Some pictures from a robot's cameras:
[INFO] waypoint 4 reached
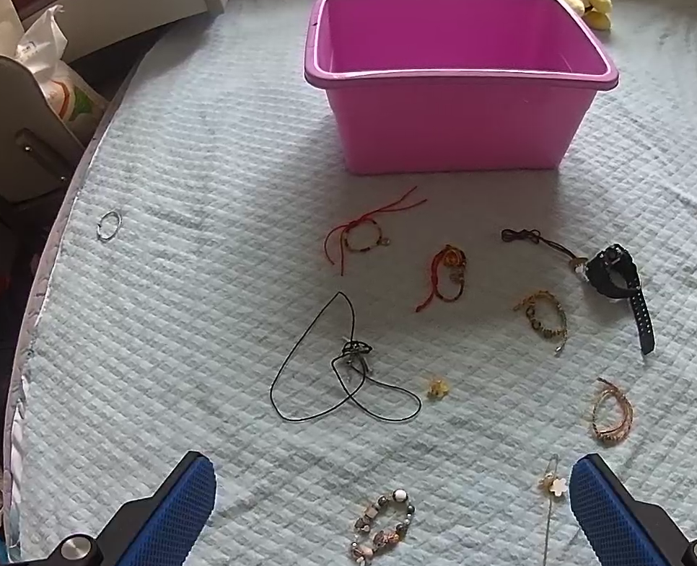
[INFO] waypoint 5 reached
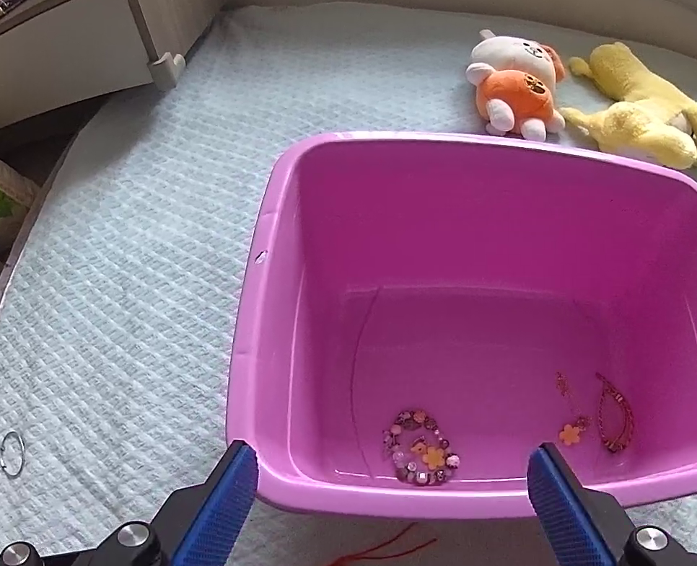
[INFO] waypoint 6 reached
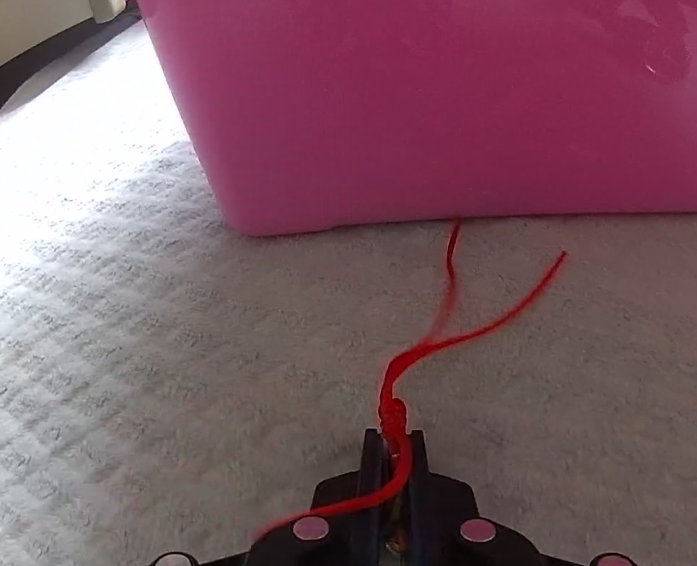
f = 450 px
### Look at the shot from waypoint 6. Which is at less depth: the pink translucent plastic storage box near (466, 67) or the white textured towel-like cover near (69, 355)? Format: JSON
{"answer": "pink translucent plastic storage box"}

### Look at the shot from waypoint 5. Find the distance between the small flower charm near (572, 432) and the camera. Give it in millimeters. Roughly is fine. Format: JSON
{"answer_mm": 366}

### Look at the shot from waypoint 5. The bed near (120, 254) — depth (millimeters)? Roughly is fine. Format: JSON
{"answer_mm": 506}

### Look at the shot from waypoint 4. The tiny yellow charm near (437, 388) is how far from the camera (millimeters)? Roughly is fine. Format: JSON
{"answer_mm": 442}

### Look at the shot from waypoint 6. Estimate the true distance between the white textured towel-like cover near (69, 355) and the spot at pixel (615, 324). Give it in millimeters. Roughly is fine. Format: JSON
{"answer_mm": 211}

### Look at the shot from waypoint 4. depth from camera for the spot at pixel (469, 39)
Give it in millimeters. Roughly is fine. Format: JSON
{"answer_mm": 601}

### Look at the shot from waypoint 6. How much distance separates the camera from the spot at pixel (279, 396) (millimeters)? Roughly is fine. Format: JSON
{"answer_mm": 134}

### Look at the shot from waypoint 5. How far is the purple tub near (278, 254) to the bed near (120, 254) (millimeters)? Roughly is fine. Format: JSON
{"answer_mm": 332}

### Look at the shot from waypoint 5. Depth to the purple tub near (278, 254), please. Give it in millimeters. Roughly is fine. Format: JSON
{"answer_mm": 282}

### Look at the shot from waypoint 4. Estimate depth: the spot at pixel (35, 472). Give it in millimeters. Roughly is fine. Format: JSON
{"answer_mm": 445}

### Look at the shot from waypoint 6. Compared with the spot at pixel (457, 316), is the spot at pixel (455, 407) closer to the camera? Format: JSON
{"answer": true}

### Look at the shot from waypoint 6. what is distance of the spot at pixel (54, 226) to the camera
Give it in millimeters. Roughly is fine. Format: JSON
{"answer_mm": 221}

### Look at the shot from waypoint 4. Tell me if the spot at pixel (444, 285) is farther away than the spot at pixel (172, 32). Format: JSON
{"answer": false}

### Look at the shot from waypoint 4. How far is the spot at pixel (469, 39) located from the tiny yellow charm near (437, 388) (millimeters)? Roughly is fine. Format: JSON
{"answer_mm": 528}

